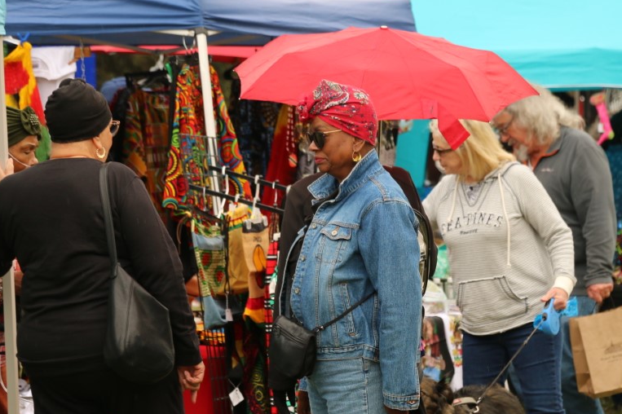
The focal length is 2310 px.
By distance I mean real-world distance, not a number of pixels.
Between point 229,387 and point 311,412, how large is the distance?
348 cm

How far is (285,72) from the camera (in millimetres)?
10461

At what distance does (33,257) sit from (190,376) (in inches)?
31.9

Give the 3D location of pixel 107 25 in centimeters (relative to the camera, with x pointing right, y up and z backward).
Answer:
(-105, 93, -1194)

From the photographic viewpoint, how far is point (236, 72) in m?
11.4

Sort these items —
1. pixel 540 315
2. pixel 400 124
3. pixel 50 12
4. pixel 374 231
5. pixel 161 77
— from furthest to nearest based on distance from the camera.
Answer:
pixel 400 124 → pixel 161 77 → pixel 50 12 → pixel 540 315 → pixel 374 231

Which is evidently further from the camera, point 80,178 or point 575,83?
point 575,83

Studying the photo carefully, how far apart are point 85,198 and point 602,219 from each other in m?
4.95

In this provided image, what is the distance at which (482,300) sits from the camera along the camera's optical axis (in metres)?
10.3

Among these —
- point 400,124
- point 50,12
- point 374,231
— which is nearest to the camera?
point 374,231

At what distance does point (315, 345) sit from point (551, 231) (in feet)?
10.3

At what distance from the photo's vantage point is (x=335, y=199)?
24.4ft

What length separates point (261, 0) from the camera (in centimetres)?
1285

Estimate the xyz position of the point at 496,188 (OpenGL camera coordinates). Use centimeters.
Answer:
(82, 8, -1029)

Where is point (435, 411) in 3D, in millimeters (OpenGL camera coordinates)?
(516, -845, -9557)

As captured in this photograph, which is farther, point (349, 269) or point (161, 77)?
point (161, 77)

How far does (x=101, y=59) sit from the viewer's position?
31.8m

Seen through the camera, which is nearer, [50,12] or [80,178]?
[80,178]

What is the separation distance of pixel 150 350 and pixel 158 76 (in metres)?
7.46

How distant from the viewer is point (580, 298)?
12353 millimetres

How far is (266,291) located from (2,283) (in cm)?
239

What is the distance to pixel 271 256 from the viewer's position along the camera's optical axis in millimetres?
10834

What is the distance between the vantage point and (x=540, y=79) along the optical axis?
1724cm
